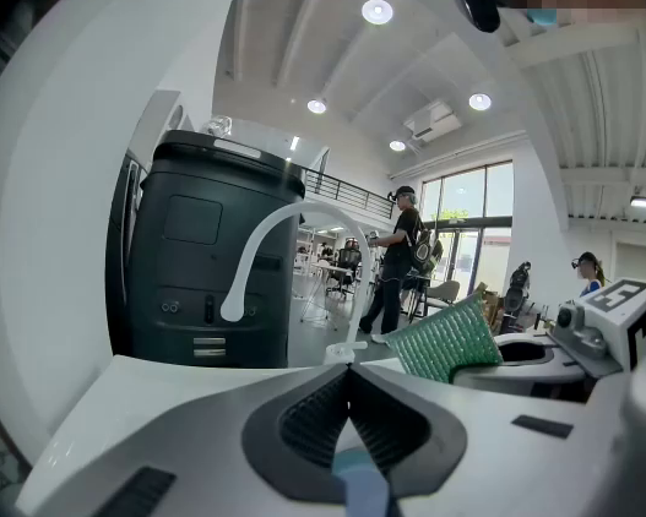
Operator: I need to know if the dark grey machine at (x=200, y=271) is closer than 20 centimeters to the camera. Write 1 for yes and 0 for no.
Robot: 0
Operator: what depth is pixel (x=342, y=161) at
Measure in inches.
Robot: 225.7 inches
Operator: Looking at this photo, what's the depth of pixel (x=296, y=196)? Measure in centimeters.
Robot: 64.6 centimeters
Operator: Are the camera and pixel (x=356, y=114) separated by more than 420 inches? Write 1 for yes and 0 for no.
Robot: 0
